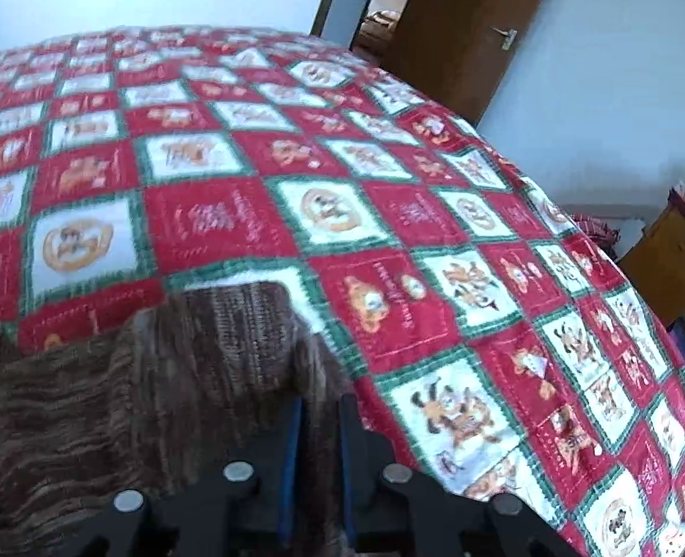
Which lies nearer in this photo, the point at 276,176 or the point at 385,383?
the point at 385,383

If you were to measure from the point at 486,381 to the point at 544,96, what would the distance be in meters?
2.128

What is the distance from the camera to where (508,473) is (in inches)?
7.22

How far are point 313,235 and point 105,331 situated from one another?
0.160 meters

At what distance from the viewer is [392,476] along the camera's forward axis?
72mm

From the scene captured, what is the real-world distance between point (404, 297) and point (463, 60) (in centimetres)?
235.2

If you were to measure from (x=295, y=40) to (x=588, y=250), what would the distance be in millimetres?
861

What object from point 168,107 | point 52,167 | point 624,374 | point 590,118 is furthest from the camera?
point 590,118

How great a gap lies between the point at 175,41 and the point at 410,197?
667mm

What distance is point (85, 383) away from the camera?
0.412 feet

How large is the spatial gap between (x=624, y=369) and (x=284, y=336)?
381 millimetres

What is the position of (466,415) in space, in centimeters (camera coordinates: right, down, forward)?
(8.0, 8.5, 20.7)

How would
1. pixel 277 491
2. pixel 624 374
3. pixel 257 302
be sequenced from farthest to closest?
pixel 624 374 > pixel 257 302 > pixel 277 491

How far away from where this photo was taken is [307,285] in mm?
230

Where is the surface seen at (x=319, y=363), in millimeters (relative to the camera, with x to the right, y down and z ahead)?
(-9, 35, 144)

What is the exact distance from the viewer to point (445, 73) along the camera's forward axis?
207.5cm

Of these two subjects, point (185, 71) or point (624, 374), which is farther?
point (185, 71)

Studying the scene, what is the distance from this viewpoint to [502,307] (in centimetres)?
29.3

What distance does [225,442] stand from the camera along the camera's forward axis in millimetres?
111

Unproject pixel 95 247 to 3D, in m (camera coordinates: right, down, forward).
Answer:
(-0.158, -0.024, 0.191)

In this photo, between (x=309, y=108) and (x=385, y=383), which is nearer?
(x=385, y=383)

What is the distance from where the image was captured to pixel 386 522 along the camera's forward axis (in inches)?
2.43

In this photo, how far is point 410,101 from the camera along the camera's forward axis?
2.076 feet
